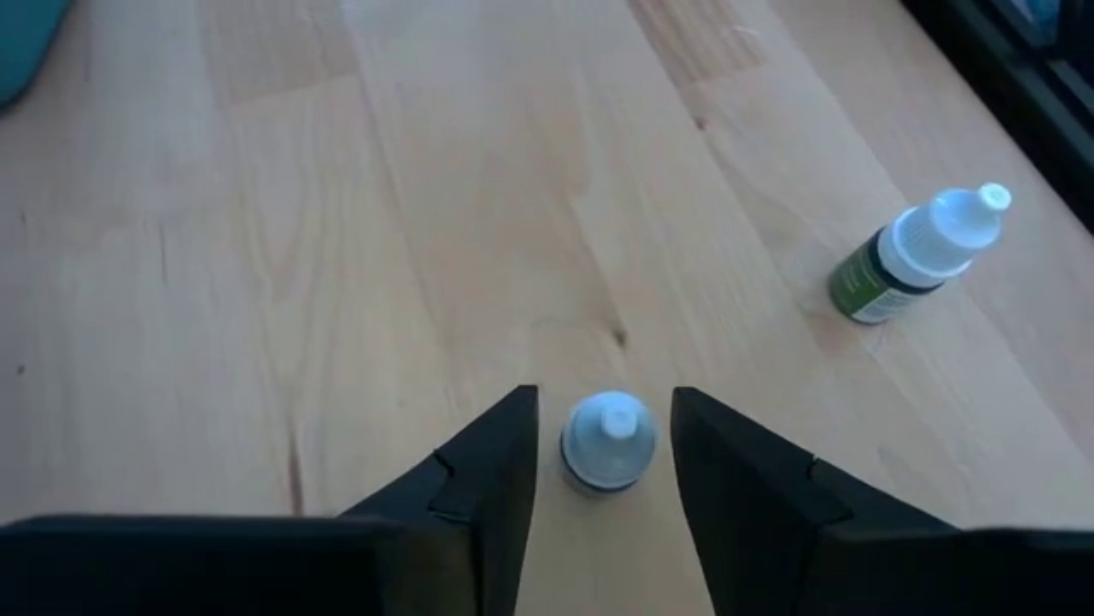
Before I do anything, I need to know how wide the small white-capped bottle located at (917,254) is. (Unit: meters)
0.017 meters
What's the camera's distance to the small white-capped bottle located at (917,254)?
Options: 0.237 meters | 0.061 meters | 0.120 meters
0.120 meters
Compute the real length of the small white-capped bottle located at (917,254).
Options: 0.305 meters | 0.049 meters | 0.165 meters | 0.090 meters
0.049 meters
